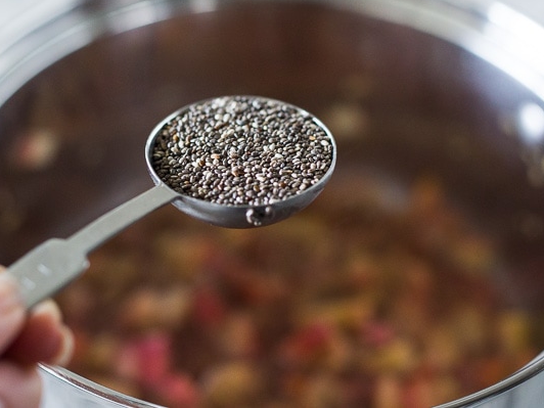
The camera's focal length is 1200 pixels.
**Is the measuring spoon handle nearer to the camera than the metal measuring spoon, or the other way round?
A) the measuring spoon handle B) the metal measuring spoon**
A

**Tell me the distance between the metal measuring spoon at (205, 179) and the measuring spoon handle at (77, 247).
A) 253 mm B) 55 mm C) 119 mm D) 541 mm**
B

